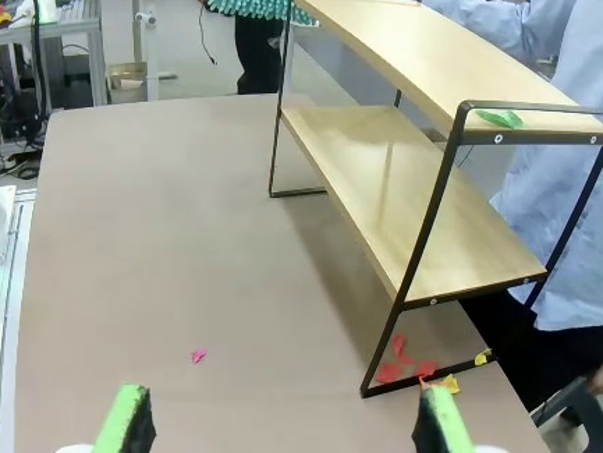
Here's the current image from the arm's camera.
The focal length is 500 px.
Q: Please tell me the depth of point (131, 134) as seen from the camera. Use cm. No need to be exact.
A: 95 cm, roughly.
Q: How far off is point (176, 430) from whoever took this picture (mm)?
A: Approximately 493 mm.
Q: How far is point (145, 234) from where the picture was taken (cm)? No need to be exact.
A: About 73 cm.
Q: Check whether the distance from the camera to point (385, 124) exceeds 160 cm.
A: No.
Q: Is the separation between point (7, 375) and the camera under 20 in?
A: No.
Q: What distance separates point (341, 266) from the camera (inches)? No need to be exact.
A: The depth is 29 in.
